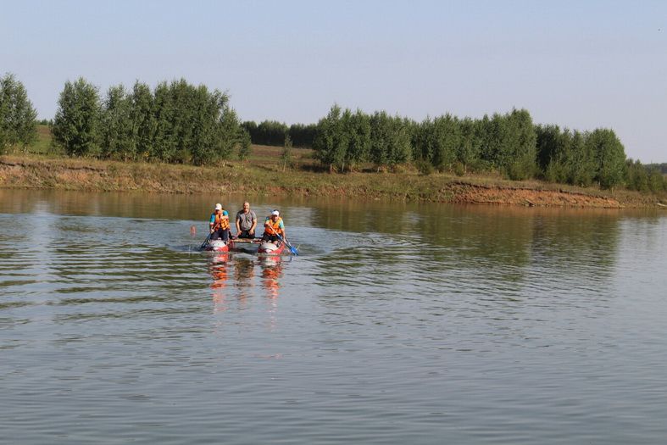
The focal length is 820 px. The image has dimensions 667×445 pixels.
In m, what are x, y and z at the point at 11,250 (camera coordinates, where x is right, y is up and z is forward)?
(-13.97, -1.21, 35.59)

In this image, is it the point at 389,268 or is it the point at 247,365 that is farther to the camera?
the point at 389,268

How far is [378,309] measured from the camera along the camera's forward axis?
24.8 metres

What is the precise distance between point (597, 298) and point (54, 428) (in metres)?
21.7

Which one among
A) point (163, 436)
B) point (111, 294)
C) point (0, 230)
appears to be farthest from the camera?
point (0, 230)

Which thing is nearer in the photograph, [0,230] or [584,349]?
[584,349]

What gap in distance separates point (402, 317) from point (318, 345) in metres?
4.99

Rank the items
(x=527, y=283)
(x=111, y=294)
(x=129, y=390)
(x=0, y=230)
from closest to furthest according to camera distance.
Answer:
(x=129, y=390) → (x=111, y=294) → (x=527, y=283) → (x=0, y=230)

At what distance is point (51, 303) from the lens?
76.1 ft

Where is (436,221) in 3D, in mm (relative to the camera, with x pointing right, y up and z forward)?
(8795, 73, 70375)

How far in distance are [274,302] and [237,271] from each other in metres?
7.76

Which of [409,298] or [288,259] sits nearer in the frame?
[409,298]

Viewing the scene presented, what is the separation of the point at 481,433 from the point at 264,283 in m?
17.5

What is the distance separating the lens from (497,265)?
127 ft

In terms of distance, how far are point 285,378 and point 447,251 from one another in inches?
1172

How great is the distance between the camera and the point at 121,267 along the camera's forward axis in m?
32.2

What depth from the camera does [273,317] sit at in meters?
22.7

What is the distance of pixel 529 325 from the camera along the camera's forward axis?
75.6 feet

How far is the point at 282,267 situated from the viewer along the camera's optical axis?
34969 mm

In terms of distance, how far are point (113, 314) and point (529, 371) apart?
11015 mm

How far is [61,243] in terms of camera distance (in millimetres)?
39531

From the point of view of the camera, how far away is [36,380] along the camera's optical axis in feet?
48.7

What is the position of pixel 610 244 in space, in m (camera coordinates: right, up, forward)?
(18.63, -1.48, 55.16)
